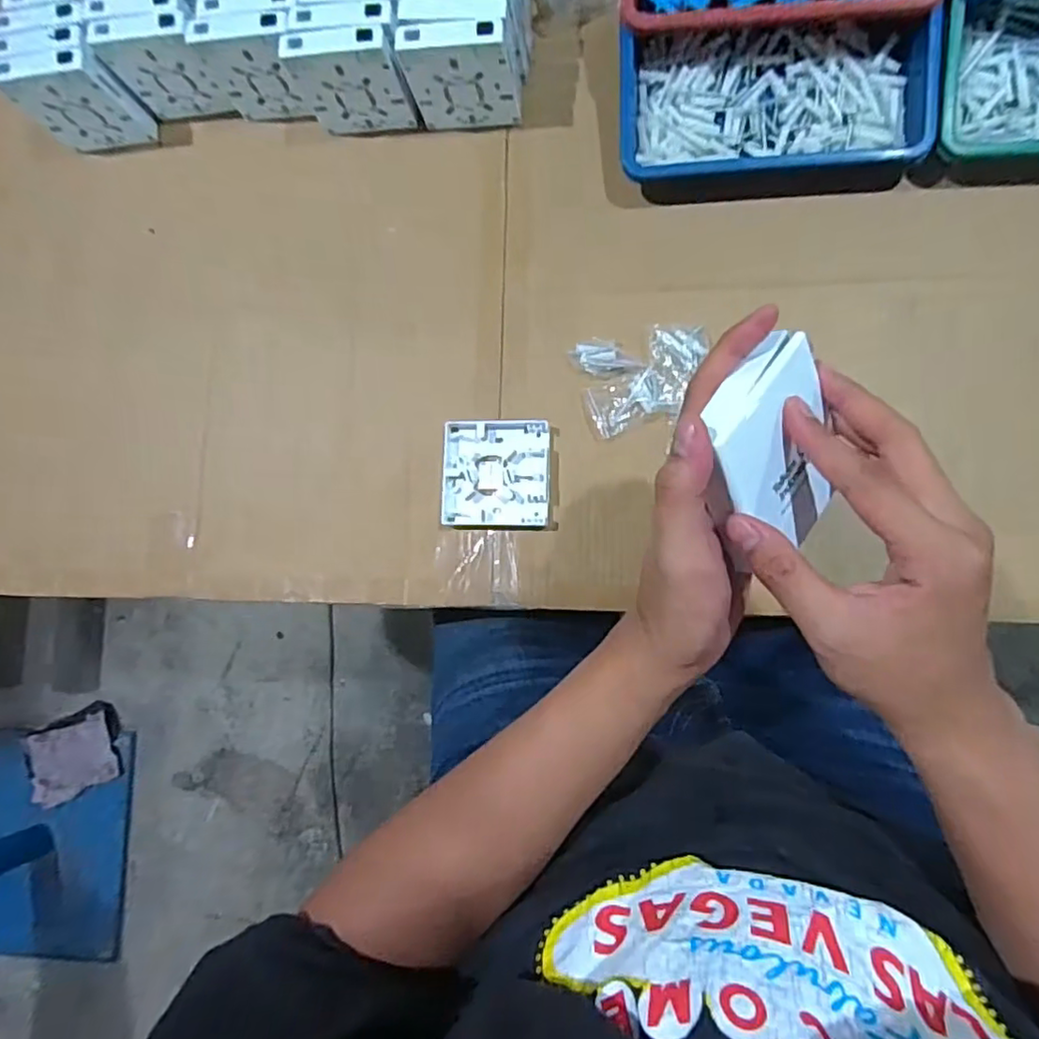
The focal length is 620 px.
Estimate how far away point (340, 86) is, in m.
0.515
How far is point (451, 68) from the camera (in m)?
0.505
